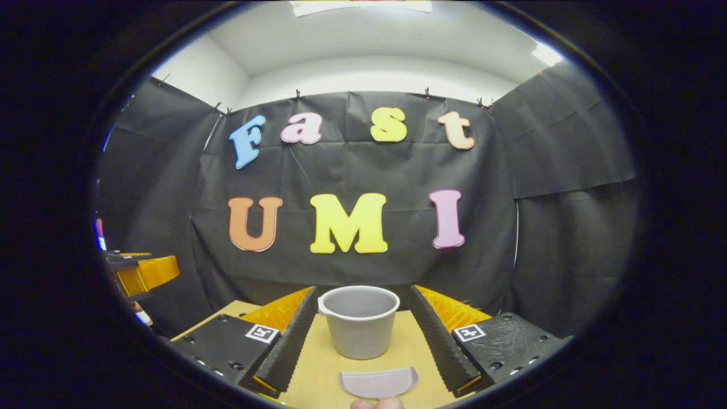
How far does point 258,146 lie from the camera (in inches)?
27.66

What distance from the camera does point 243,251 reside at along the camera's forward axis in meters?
0.713

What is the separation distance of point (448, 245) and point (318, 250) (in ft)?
1.679

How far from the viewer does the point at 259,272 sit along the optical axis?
0.714m

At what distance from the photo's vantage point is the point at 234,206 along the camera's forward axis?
707 mm

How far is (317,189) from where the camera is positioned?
69.1cm

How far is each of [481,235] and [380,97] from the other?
826 millimetres

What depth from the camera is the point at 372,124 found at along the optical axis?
677mm

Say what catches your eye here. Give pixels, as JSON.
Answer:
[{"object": "dustpan", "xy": [379, 382]}, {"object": "bin", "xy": [359, 324]}]

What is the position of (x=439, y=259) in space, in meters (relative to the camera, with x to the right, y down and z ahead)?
(0.323, 0.166, 0.685)

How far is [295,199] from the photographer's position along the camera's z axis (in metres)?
0.700

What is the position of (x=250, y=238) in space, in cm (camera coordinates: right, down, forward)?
(-46.8, 8.1, 71.1)

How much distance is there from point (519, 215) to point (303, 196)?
3.220ft

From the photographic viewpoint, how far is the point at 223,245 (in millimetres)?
708

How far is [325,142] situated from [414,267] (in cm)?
66.3
